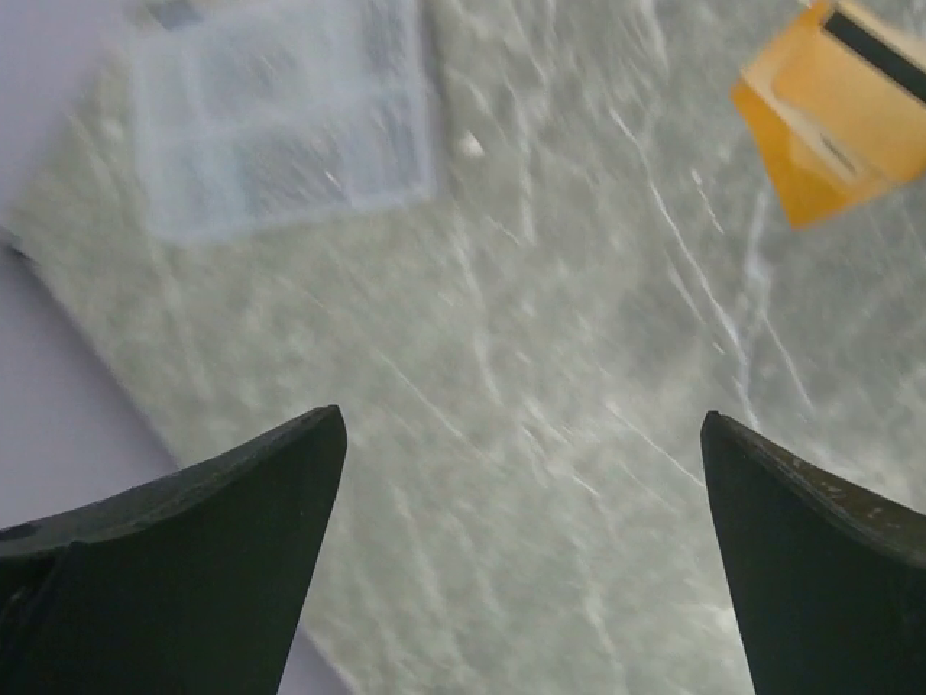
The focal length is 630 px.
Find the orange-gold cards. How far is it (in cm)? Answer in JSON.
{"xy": [860, 110], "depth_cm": 31.5}
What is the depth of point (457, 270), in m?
0.393
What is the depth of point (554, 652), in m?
0.396
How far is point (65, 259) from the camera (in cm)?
48.9
